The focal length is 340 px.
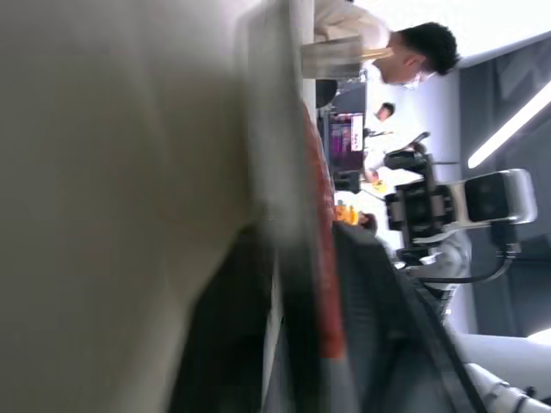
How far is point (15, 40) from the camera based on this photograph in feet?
0.183

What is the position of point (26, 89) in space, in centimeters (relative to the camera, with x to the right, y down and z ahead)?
(-4.3, -2.1, 5.8)

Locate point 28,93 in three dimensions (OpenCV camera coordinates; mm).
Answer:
(-43, -20, 58)

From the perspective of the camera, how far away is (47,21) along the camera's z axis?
0.199ft

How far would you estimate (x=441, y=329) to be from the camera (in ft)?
0.206

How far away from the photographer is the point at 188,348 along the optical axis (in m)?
0.064

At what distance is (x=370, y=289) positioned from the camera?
0.213ft

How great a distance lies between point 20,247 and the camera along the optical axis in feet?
0.190

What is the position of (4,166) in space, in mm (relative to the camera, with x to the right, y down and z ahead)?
(-45, -7, 55)

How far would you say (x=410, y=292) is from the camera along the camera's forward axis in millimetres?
65

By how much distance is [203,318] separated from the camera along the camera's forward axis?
2.57 inches

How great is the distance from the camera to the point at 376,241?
0.238 feet

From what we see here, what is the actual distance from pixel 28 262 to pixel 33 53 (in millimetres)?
37
